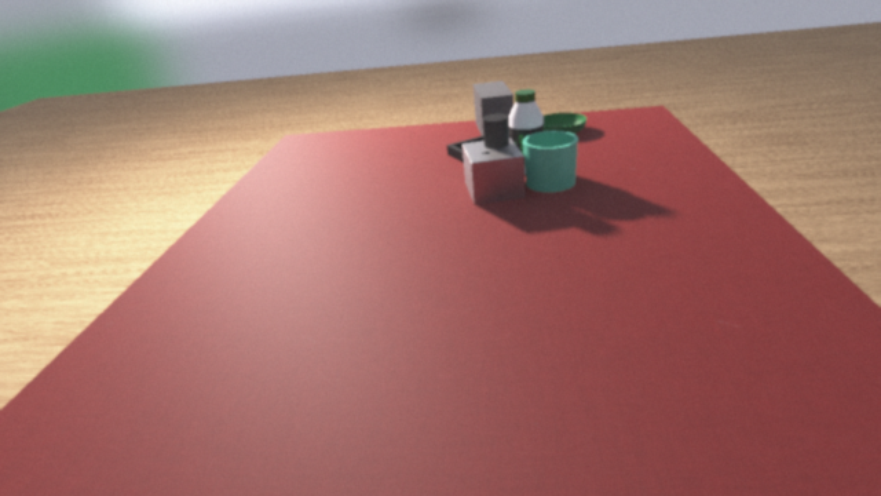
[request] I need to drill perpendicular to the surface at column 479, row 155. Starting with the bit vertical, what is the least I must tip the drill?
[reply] 2 degrees.
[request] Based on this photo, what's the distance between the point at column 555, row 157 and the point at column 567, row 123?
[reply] 32 centimeters.
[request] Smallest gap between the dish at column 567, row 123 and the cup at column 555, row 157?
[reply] 16 centimeters.
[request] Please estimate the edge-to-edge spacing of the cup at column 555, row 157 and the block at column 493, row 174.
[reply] 1 centimeter.
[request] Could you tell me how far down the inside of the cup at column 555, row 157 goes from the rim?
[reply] 6 centimeters.
